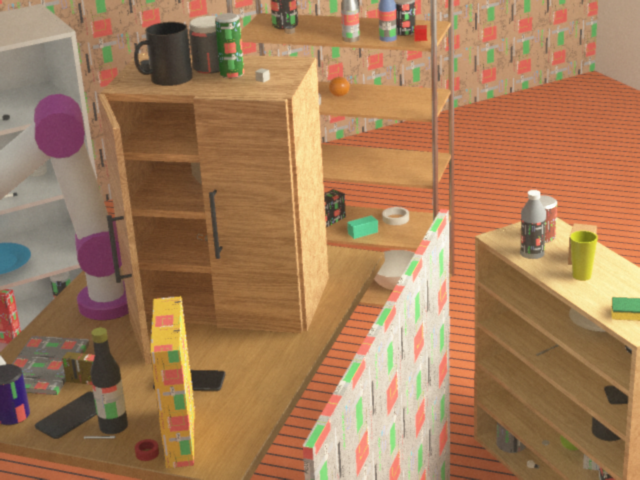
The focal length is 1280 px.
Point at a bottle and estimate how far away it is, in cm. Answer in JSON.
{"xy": [107, 386], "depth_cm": 258.5}
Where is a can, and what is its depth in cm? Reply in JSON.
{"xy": [229, 45], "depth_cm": 276.5}
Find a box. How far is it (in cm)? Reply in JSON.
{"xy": [78, 367], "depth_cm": 279.0}
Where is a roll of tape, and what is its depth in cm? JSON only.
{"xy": [146, 454], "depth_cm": 254.8}
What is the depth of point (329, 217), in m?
4.494
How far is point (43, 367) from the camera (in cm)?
285.2
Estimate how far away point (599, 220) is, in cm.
496.8
